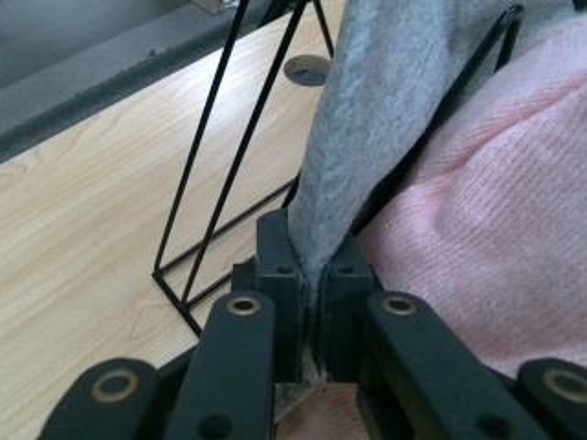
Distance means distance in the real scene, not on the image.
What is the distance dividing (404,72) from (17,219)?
283mm

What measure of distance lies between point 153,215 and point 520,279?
0.238 m

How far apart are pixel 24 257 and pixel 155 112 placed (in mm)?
158

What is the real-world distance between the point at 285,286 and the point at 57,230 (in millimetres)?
243

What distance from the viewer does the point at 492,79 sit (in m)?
0.112

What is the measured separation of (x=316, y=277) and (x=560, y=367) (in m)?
0.045

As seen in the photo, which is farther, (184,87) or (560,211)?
(184,87)

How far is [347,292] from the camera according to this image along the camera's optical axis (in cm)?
8.2

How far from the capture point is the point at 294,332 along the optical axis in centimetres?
8.3

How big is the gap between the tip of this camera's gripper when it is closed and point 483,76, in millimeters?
75

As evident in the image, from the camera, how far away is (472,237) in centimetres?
10.0

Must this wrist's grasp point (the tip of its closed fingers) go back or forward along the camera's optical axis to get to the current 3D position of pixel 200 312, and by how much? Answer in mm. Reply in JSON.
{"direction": "forward", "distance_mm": 123}

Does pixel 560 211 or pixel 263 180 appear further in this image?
pixel 263 180

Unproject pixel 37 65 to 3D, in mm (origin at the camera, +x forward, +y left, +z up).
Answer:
(1258, 861, 523)

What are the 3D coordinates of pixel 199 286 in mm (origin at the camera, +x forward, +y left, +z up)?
(247, 60, -42)

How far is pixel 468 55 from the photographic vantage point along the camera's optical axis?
0.107m

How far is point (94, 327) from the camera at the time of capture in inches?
8.95

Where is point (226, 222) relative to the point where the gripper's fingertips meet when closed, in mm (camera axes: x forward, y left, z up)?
(161, 46, 6)

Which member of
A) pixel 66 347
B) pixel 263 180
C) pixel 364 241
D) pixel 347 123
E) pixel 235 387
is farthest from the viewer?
pixel 263 180

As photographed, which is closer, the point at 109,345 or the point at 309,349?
the point at 309,349

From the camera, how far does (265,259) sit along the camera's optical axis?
87 mm

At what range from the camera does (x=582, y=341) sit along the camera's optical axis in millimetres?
74

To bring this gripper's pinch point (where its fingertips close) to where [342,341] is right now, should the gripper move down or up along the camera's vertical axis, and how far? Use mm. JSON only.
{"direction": "down", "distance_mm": 18}

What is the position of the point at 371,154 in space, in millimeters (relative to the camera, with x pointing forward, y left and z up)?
(93, -17, 15)

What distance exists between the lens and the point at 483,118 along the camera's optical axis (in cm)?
10.1

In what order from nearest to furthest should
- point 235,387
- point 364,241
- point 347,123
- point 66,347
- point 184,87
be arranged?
point 235,387
point 347,123
point 364,241
point 66,347
point 184,87

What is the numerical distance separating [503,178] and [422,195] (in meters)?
0.020
